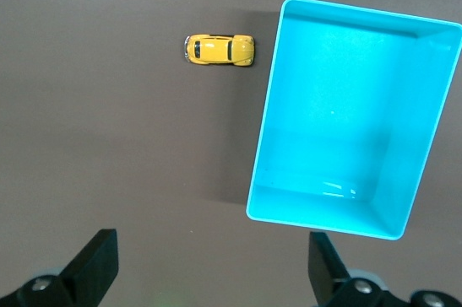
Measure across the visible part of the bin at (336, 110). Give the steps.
True size ≈ 25.5 cm
Edge pixels: (264, 105), (434, 135)
Size in pixels = √((434 − 264)² + (135 − 105)²) = 173 px
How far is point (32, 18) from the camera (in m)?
0.536
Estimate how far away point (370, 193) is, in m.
0.586
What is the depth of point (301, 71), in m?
0.545
